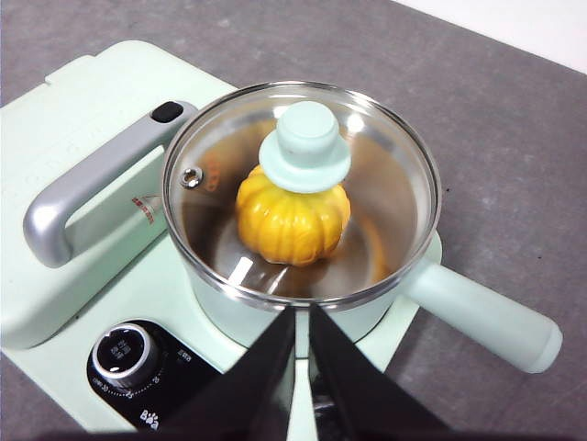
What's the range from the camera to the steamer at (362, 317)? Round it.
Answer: 23 centimeters
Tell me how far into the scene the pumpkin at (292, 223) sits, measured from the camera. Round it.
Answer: 27 centimeters
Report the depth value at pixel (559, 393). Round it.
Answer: 32 centimeters
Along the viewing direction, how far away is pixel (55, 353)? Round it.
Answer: 26 centimeters
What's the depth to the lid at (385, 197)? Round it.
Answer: 27 centimeters
